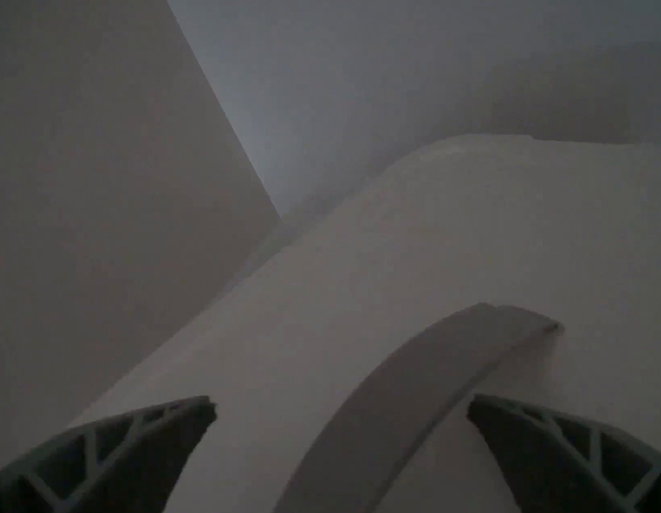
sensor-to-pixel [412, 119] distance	40.0 centimetres
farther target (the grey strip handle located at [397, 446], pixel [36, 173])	Pixel [36, 173]
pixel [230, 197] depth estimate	51.1 centimetres
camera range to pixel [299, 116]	45.8 centimetres
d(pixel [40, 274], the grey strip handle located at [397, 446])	37.1 centimetres
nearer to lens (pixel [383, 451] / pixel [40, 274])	Pixel [383, 451]
